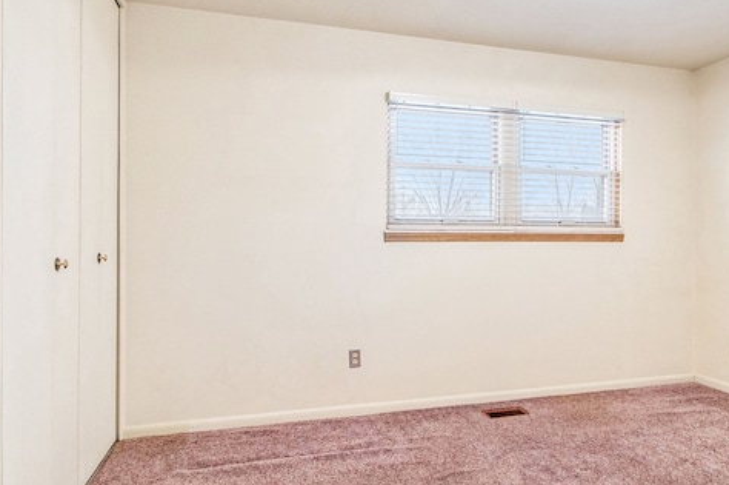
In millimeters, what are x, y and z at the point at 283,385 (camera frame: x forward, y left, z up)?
(2831, 477, -865)

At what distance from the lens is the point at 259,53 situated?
2.78m

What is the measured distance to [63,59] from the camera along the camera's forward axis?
75.2 inches

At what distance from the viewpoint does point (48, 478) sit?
1771 millimetres

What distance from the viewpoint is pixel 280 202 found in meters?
2.81

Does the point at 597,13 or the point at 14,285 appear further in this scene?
the point at 597,13

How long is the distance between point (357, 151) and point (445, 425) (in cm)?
175

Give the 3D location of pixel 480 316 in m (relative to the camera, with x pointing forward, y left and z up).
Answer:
(3.07, -0.80, -0.50)

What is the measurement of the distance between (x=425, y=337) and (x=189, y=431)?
1486 millimetres

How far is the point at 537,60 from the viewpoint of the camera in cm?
314

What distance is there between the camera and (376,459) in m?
2.32

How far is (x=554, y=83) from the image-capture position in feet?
10.4

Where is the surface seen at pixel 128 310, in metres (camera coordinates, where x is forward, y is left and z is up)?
(2.68, 1.30, -0.38)

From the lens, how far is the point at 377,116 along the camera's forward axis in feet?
9.57

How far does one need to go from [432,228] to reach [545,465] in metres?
1.50

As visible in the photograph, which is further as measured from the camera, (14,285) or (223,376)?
(223,376)

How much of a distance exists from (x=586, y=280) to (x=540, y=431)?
47.3 inches

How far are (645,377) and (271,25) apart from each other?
359cm

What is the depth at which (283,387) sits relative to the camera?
283 cm

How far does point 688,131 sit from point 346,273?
2.90 meters

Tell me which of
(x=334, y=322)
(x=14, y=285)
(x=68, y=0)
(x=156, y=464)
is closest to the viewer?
(x=14, y=285)

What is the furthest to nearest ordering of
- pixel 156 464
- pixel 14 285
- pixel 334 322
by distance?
pixel 334 322 > pixel 156 464 > pixel 14 285
